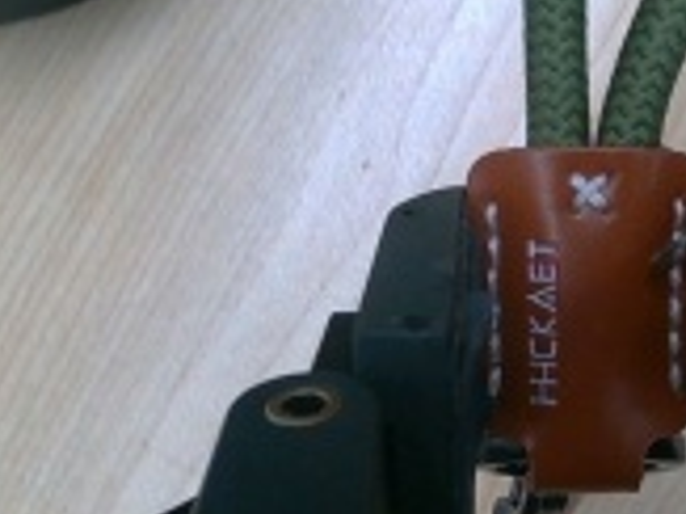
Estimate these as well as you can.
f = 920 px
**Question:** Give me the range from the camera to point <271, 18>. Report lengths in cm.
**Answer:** The camera is 20.5 centimeters from point <271, 18>.

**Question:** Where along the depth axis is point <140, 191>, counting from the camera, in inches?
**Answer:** That's 8.3 inches.

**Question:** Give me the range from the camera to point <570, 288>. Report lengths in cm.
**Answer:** 9.7 centimeters or so.

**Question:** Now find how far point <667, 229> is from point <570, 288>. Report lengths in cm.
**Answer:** roughly 1.3 centimeters

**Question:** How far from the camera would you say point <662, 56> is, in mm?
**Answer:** The depth is 105 millimeters.

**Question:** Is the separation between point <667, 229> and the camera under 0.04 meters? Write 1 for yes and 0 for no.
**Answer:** 0

